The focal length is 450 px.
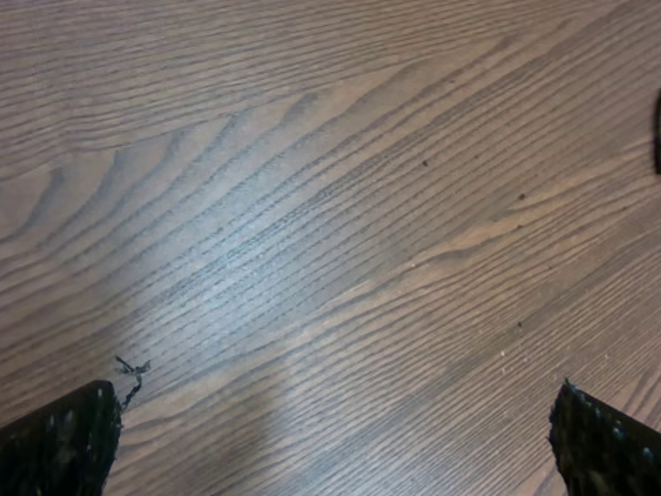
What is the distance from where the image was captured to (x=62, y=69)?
0.228 metres

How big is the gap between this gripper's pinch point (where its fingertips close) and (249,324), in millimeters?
152

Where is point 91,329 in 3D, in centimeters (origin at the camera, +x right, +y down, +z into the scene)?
(-11.3, 3.9, 21.4)

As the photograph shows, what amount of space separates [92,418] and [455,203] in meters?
0.258

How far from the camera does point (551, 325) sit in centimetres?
31.4

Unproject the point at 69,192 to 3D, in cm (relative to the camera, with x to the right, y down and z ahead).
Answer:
(-12.7, -2.7, 22.0)

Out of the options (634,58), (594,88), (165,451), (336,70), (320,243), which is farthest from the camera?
(634,58)

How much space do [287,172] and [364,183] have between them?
0.049 m

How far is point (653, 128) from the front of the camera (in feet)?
1.285

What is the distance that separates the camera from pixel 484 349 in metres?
0.290

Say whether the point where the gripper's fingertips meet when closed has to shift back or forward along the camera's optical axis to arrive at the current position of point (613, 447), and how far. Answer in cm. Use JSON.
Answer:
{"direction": "back", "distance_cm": 2.2}

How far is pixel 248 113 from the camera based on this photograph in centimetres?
25.9

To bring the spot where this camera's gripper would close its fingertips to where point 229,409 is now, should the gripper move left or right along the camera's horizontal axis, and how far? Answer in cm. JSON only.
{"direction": "left", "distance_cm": 5.3}

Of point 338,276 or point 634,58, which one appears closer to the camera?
point 338,276

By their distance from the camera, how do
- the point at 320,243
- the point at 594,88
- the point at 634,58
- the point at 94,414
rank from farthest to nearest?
1. the point at 634,58
2. the point at 594,88
3. the point at 320,243
4. the point at 94,414

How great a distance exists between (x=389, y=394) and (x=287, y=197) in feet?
0.425

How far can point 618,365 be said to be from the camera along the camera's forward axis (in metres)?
0.331

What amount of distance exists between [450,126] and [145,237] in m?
0.211

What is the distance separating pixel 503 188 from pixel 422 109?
81 mm

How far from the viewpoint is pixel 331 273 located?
26.1cm

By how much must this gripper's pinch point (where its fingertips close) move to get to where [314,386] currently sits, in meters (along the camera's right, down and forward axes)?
(-0.010, 0.042, 0.152)

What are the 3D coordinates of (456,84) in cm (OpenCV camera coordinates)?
(9.0, -11.7, 31.8)

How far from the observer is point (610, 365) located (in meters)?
0.328

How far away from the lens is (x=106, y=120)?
0.759ft

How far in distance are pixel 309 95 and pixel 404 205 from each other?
90mm

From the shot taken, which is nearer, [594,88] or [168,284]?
[168,284]
